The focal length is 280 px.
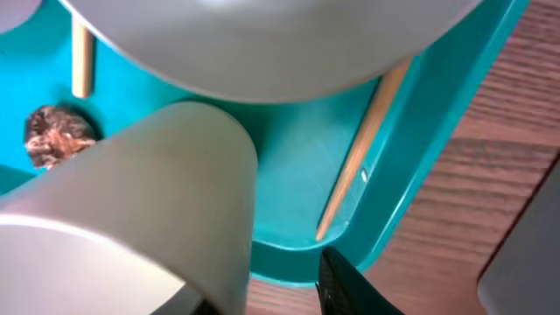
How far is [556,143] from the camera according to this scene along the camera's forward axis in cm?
11.2

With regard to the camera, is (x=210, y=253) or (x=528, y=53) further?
(x=528, y=53)

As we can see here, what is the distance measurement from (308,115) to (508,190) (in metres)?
0.096

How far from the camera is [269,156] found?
0.459 feet

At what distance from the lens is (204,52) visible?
0.286 feet

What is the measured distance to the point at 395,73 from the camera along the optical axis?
0.106 meters

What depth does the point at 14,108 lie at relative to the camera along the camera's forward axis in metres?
0.159

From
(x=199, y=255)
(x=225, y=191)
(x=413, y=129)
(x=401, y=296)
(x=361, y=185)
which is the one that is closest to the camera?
(x=199, y=255)

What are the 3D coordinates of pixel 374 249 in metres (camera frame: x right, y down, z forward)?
(0.047, 0.045, 0.136)

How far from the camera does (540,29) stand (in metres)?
0.096

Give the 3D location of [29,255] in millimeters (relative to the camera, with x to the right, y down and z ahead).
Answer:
(-70, 28, 79)

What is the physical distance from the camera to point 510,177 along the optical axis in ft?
0.403

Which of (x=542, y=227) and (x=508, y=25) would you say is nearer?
(x=508, y=25)

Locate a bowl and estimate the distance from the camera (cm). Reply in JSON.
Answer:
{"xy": [262, 44], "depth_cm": 9.4}

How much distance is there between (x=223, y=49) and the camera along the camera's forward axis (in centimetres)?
9.0

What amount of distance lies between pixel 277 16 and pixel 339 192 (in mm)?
82

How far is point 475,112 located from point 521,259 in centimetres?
7.2

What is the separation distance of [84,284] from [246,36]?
9.8cm
